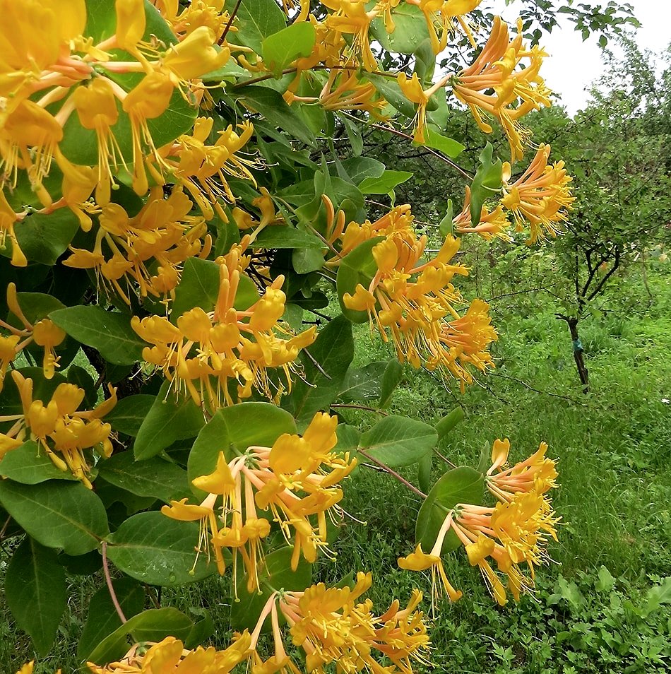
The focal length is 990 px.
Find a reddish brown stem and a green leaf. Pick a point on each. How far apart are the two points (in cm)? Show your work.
Reddish brown stem: at (110, 584), depth ≈ 52.2 cm
Green leaf: at (36, 593), depth ≈ 52.4 cm
Difference across the image ≈ 4.0 cm
Depth difference = 52.4 − 52.2 = 0.2 cm
Distance = √(difference across the image² + depth difference²) = √(4.0² + 0.2²) = 4.0 cm
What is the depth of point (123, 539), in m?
0.51
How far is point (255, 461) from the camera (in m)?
0.47
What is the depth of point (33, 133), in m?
0.39
